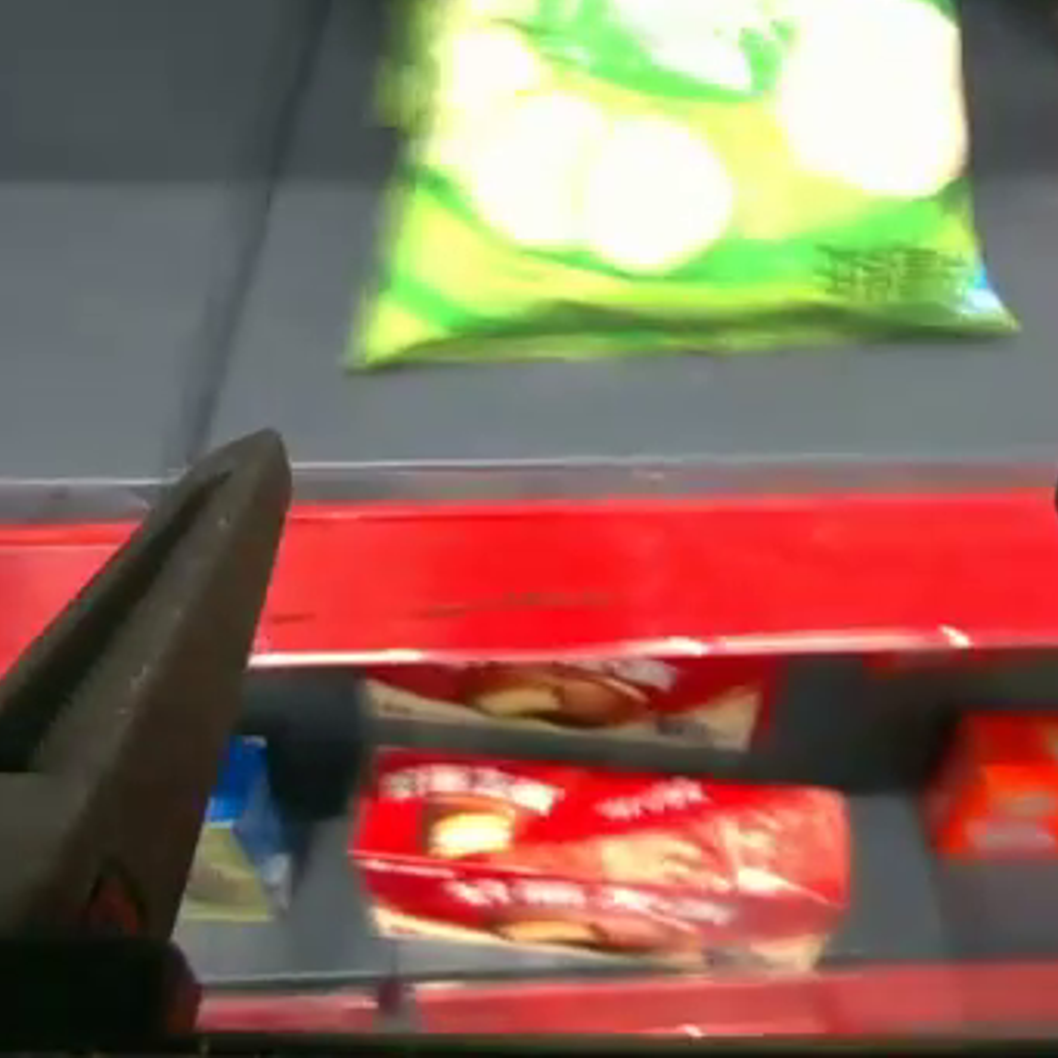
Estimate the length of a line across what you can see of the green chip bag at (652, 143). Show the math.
Actual size ≈ 13.7 cm
Opposite edges: (409, 153), (963, 131)
Size in the image = sqrt((963 - 409)^2 + (153 - 131)^2) = 554 px
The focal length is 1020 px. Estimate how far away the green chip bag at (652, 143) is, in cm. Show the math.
Distance from the camera = focal length * actual size / size in the image = 1020 * 13.7 / 554 = 25.2 cm
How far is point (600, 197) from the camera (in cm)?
24.1
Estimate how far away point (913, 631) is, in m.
0.261
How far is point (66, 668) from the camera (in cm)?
8.4
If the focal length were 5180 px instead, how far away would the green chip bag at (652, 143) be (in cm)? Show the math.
Distance from the camera = focal length * actual size / size in the image = 5180 * 13.7 / 554 = 128.1 cm
